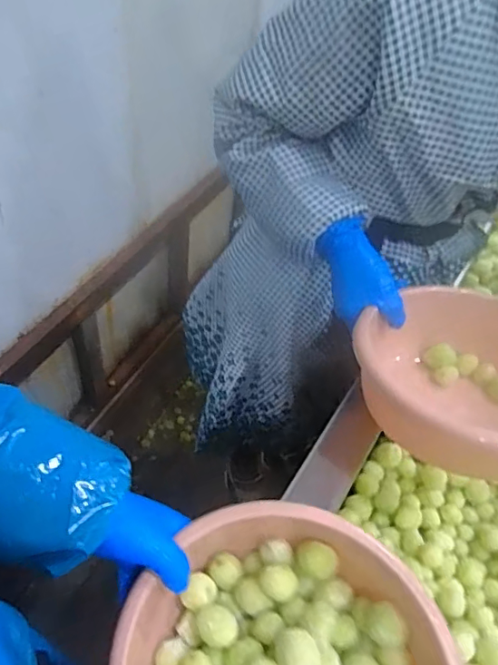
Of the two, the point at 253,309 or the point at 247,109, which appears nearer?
the point at 247,109

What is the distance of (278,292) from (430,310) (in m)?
0.218

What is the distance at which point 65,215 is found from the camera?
129.4 centimetres

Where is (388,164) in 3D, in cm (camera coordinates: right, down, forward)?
(14.4, -18.5, 61.8)

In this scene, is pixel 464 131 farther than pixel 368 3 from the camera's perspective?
Yes

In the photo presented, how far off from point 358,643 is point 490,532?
1.133 feet

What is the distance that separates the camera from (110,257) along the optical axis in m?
1.453

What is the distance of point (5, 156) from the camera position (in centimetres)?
107.1

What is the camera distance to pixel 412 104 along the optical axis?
54.2 cm

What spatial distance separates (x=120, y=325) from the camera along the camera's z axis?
162.9 centimetres

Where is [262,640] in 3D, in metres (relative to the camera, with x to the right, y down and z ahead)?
(0.005, 0.243, 0.406)

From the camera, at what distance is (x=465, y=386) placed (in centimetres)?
65.5

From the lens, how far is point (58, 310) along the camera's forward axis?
127.4 centimetres

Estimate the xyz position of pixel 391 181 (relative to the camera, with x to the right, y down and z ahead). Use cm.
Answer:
(15.2, -17.1, 63.8)

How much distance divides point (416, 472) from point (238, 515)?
40.5 cm

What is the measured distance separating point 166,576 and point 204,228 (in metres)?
1.687

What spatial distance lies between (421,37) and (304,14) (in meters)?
0.119

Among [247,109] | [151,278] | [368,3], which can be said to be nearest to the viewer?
[368,3]

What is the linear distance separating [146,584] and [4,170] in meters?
1.010

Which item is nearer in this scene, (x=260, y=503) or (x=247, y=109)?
(x=260, y=503)

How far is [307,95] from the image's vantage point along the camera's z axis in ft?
1.936

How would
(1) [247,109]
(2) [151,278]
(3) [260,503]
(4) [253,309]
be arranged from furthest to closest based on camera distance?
1. (2) [151,278]
2. (4) [253,309]
3. (1) [247,109]
4. (3) [260,503]

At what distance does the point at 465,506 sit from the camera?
0.736 meters
